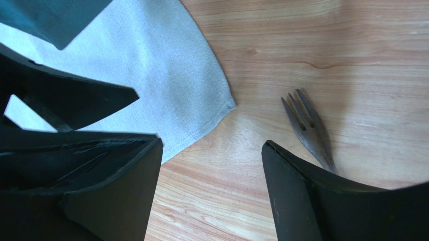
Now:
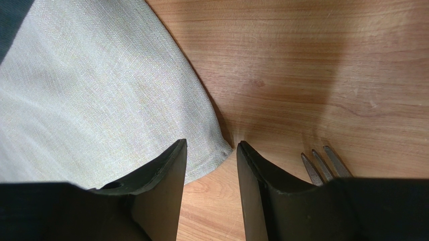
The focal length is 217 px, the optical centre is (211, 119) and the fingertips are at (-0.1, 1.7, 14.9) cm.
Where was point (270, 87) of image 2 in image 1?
[260, 54]
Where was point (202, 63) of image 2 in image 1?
[215, 41]
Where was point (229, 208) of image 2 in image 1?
[228, 161]
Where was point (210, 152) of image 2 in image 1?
[219, 108]
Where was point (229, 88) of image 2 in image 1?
[233, 57]
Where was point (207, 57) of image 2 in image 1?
[219, 37]
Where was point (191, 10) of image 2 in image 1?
[211, 7]
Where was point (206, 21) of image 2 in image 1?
[220, 14]
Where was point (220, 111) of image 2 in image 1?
[227, 76]
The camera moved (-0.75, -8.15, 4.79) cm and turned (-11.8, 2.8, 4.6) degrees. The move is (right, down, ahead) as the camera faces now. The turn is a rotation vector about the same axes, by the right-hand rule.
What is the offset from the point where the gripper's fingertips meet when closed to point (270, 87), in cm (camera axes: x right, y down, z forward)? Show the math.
Match in image 1: (260, 54)
Lens distortion: small
With the camera's turn undone = (260, 54) rotated by (11.8, -2.8, -4.6) degrees = (245, -1)
Parallax in y = -1 - 87 = -88 px
Pixels from centre = -1 - 119 = -120 px
Depth = (focal length * move down - pixels from centre * move ahead) / parallax = (217 * (-8.15) - (-120) * 4.79) / (-88) = (-1768.55 - (-574.8)) / (-88) = -1193.75 / (-88) = 13.6 cm
Right of the camera = (x - centre x) * depth / focal length = (270 - 211) * 13.6 / 217 = 3.7 cm
Down from the camera = (y - centre y) * depth / focal length = (87 - 119) * 13.6 / 217 = -2.0 cm
From the fingertips = (right, down, depth) - fingertips = (3.7, -2.0, 13.6) - (-0.1, 1.7, 14.9) = (3.8, -3.7, -1.3) cm
Between the fingers? no
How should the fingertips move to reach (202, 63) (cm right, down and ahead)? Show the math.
Match in image 1: (215, 41)
Lens distortion: small
With the camera's turn undone = (215, 41) rotated by (11.8, -2.8, -4.6) degrees = (195, -14)
Parallax in y = -14 - 63 = -77 px
Pixels from centre = -14 - 119 = -133 px
Depth = (focal length * move down - pixels from centre * move ahead) / parallax = (217 * (-8.15) - (-133) * 4.79) / (-77) = (-1768.55 - (-637.07)) / (-77) = -1131.48 / (-77) = 14.7 cm
Right of the camera = (x - centre x) * depth / focal length = (202 - 211) * 14.7 / 217 = -0.6 cm
Down from the camera = (y - centre y) * depth / focal length = (63 - 119) * 14.7 / 217 = -3.8 cm
From the fingertips = (right, down, depth) - fingertips = (-0.6, -3.8, 14.7) - (-0.1, 1.7, 14.9) = (-0.5, -5.5, -0.2) cm
Between the fingers? no
